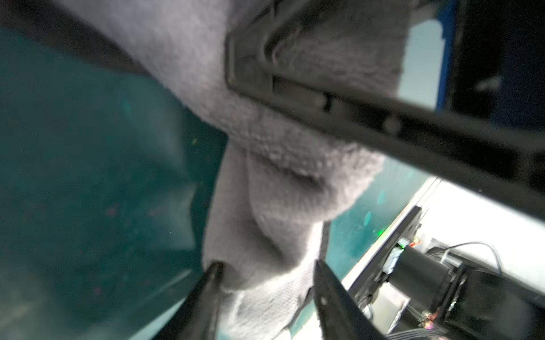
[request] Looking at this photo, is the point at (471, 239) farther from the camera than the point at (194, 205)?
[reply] yes
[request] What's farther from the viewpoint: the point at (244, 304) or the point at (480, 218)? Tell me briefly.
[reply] That would be the point at (480, 218).
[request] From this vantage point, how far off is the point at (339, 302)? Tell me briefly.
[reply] I'd estimate 6.5 centimeters.
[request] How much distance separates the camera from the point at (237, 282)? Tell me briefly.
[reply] Around 7.8 centimeters.
